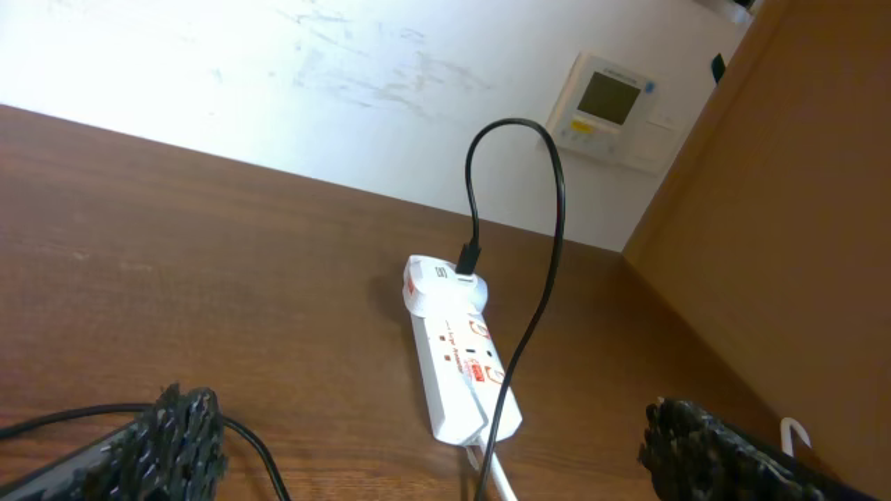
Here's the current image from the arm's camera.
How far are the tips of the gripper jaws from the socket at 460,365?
roughly 10.2 in

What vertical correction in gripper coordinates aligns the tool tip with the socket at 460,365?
6.1 in down

